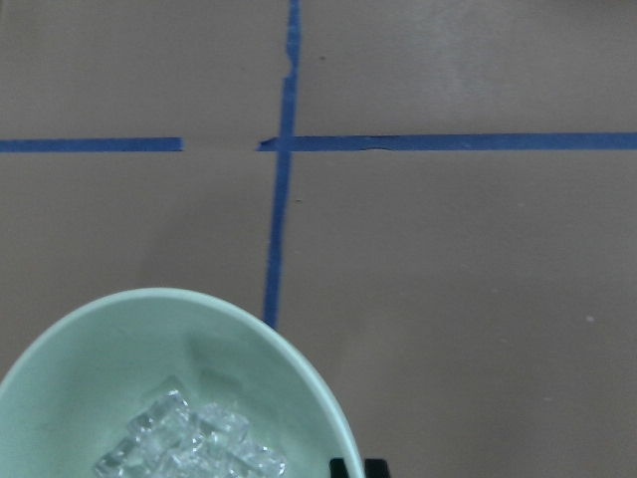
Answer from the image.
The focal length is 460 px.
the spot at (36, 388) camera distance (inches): 7.5
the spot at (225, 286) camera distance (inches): 11.6
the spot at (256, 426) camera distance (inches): 8.1
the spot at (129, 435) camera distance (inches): 7.9
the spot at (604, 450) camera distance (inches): 9.7
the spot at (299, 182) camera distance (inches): 11.6
